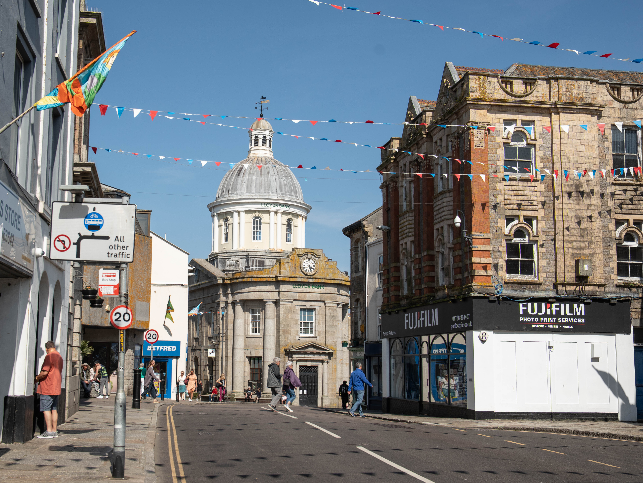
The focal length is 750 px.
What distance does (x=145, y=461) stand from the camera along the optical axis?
37.7 feet

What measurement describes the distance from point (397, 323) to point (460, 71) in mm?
10772

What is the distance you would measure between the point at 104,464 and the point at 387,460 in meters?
4.17

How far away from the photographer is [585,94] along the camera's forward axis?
2559 centimetres

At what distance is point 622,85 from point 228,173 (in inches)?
2084

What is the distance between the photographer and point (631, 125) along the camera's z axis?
1019 inches

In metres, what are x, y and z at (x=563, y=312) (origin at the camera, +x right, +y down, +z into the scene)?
(7.77, 2.29, 24.12)

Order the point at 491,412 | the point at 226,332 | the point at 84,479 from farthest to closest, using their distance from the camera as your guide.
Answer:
the point at 226,332, the point at 491,412, the point at 84,479

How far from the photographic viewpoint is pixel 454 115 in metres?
26.6

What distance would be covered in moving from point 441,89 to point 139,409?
1587 centimetres

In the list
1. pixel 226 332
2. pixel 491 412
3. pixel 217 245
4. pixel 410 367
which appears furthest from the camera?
pixel 217 245

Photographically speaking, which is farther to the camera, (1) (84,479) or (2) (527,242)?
(2) (527,242)

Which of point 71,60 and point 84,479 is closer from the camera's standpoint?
point 84,479

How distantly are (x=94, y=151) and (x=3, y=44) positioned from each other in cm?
908

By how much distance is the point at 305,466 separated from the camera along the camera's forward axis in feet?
35.6

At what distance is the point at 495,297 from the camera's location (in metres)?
24.1

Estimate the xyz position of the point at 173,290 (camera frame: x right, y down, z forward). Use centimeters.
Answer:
(-912, 303, 4638)

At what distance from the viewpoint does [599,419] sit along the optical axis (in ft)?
78.2

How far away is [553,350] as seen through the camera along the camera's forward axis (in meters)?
24.0

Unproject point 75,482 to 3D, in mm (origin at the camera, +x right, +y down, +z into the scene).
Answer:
(-2983, 2911, 9123)

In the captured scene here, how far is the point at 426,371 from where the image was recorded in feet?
93.7

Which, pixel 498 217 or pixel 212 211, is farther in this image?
pixel 212 211

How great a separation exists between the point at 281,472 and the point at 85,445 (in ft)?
14.3
